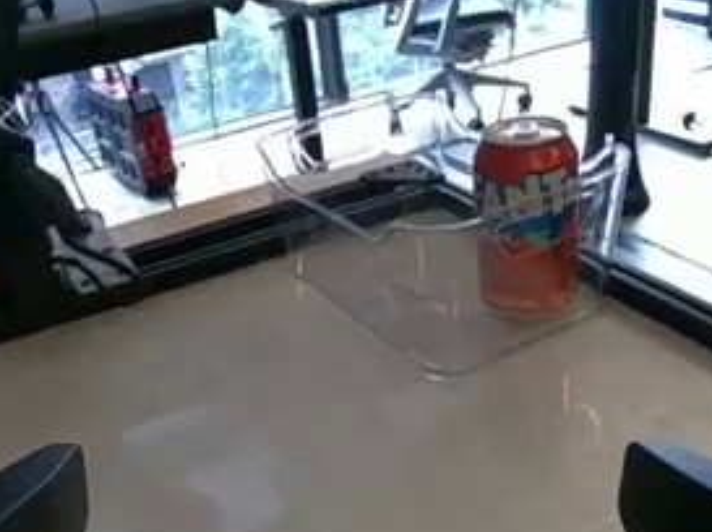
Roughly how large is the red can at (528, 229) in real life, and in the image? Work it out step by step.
Real size ≈ 12.5 cm
Edges: (523, 118), (533, 313)
Apparent size = √((533 - 523)² + (313 - 118)²) = 195 px
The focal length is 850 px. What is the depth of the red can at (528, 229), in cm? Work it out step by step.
Depth = focal length × real size / apparent size = 850 × 12.5 / 195 = 54.5 cm
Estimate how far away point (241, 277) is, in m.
0.716
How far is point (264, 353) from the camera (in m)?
0.600
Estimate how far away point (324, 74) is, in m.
3.423
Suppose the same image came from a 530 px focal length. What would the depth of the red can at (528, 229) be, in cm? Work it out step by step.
Depth = focal length × real size / apparent size = 530 × 12.5 / 195 = 34.0 cm
